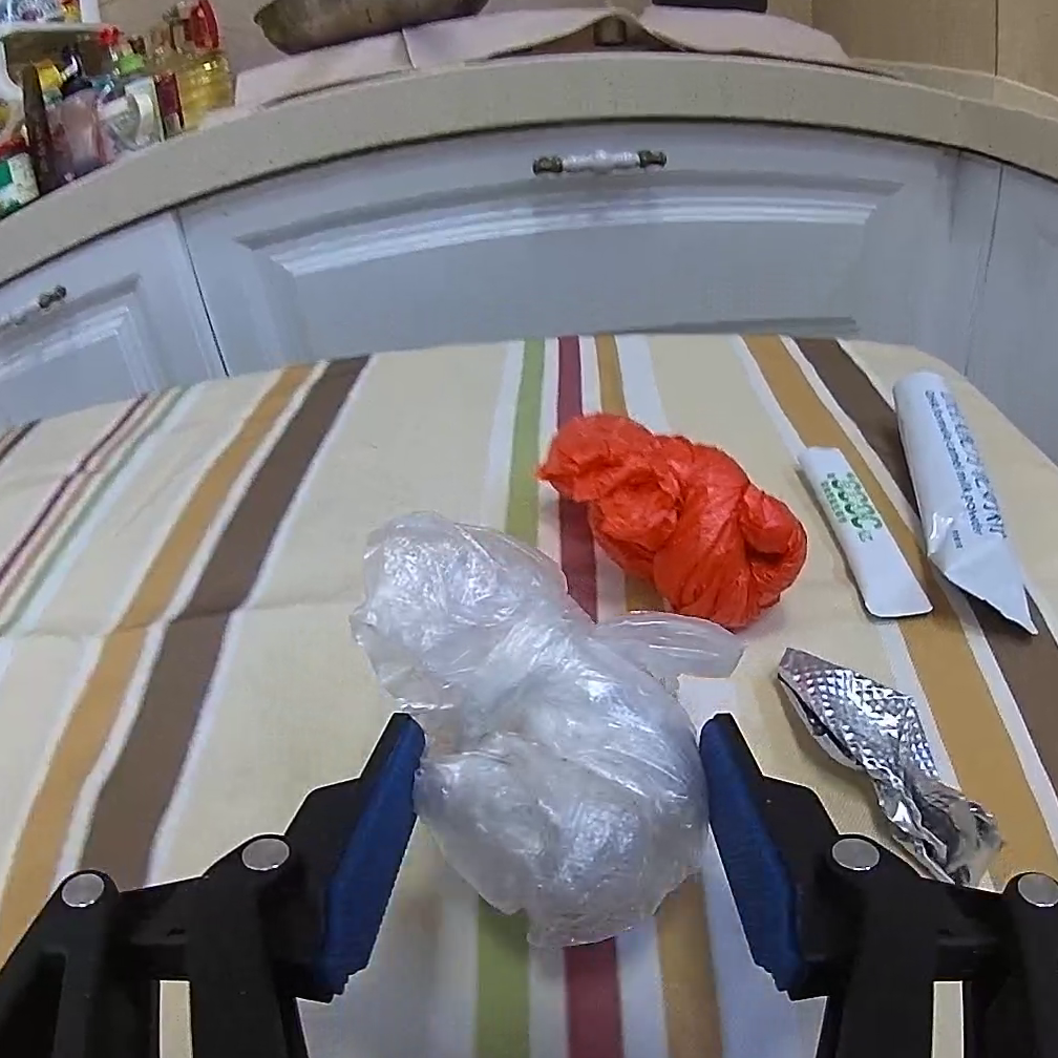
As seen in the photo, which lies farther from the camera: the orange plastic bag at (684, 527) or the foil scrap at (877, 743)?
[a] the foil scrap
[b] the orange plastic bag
b
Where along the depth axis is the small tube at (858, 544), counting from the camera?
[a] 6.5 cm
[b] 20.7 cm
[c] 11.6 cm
b
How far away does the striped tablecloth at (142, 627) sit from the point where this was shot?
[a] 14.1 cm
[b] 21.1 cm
b
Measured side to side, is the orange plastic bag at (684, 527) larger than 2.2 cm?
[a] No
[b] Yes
b
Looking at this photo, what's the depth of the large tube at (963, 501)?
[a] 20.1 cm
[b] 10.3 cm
a
